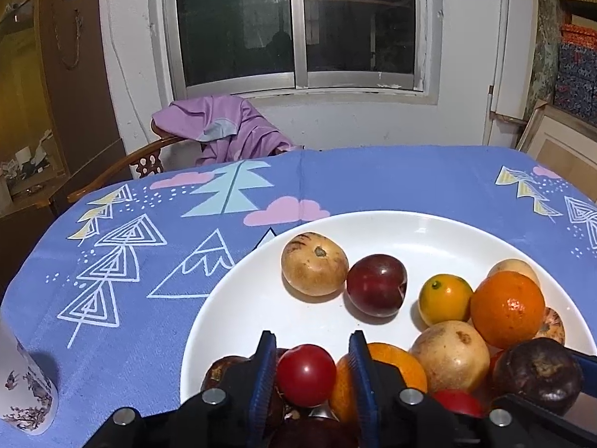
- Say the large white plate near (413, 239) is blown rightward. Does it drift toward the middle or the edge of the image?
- The edge
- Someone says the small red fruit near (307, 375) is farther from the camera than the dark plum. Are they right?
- No
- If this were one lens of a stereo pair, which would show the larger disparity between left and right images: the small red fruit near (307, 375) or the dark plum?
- The small red fruit
